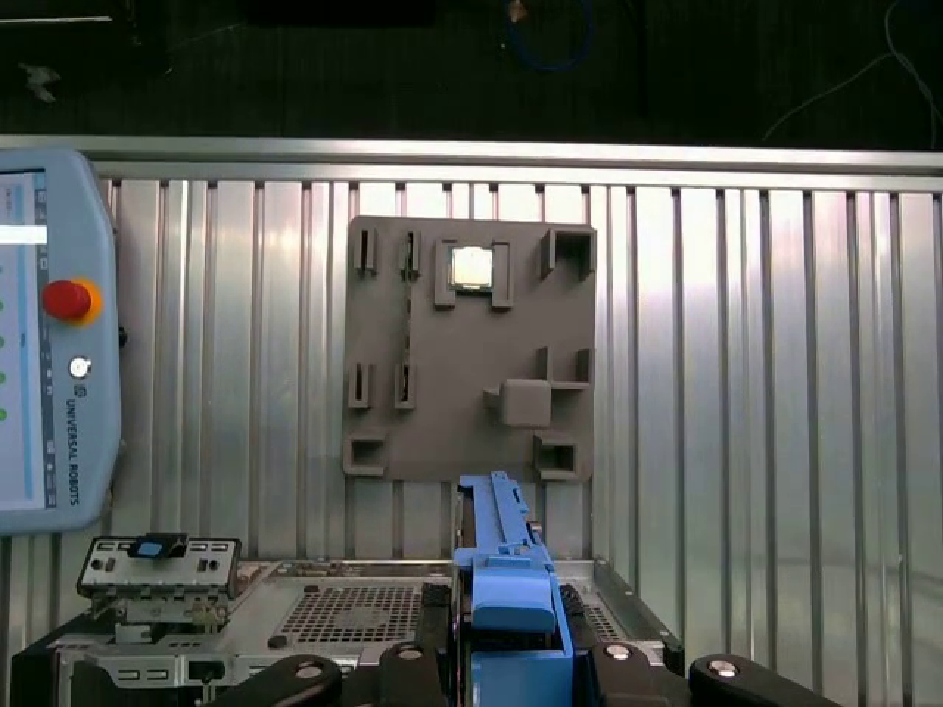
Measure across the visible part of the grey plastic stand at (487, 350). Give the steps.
Real size ≈ 19.9 cm
Edge pixels: (347, 347), (593, 354)
Size in pixels = sqrt((593 - 347)^2 + (354 - 347)^2) = 246 px
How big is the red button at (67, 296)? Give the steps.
Real size ≈ 2.9 cm
Edge pixels: (67, 280), (67, 320)
Size in pixels = 320 - 280 = 40 px
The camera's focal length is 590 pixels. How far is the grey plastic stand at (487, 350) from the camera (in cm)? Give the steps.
Depth = focal length * real size / size in pixels = 590 * 19.9 / 246 = 47.7 cm
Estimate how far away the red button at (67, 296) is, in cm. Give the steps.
Depth = focal length * real size / size in pixels = 590 * 2.9 / 40 = 42.8 cm
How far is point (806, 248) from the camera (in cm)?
51.0
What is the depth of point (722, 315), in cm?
50.4
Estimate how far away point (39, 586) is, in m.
0.467
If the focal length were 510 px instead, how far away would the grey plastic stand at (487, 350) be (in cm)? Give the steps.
Depth = focal length * real size / size in pixels = 510 * 19.9 / 246 = 41.3 cm
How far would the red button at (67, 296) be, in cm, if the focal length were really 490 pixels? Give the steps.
Depth = focal length * real size / size in pixels = 490 * 2.9 / 40 = 35.5 cm
